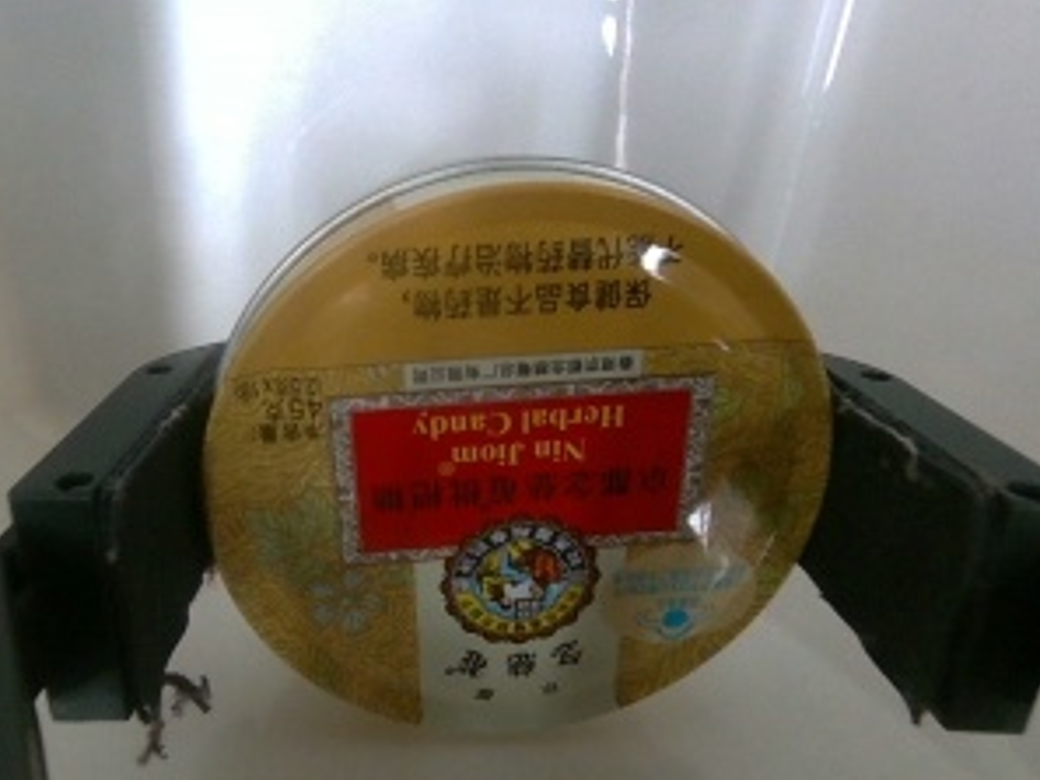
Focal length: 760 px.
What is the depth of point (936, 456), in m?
0.073
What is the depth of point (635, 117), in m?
0.142
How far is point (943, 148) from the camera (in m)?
0.153
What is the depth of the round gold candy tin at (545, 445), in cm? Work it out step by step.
Real size ≈ 6.6 cm
Opposite edges: (208, 445), (828, 445)
Size in the image = 828 - 208 = 620 px
Distance = focal length · real size / size in the image = 760 · 6.6 / 620 = 8.1 cm
